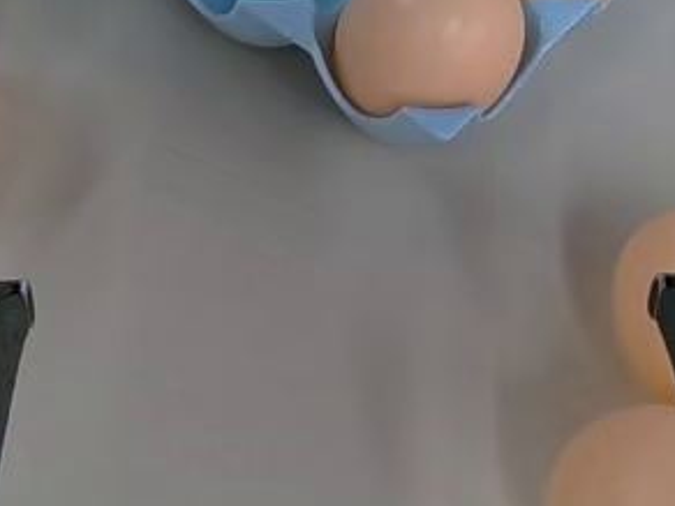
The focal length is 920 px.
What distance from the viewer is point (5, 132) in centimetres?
22.3

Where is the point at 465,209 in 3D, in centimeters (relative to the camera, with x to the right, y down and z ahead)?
(3.0, -1.0, 21.3)

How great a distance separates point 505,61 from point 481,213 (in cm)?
3.5

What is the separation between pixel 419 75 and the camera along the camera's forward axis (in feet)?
0.680

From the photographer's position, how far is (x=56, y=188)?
0.213 m

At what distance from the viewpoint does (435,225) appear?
0.689 ft

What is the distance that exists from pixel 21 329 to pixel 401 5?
0.131m

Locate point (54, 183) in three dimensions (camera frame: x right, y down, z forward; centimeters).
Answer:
(-6.7, -1.6, 21.4)

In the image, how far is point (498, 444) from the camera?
0.593 ft

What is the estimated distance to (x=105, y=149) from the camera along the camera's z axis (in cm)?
21.9

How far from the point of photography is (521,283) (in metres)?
0.202

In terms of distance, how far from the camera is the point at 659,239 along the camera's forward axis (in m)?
0.189

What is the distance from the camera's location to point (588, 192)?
218 millimetres

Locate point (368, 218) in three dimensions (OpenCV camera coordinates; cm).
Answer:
(0.7, -0.8, 21.1)
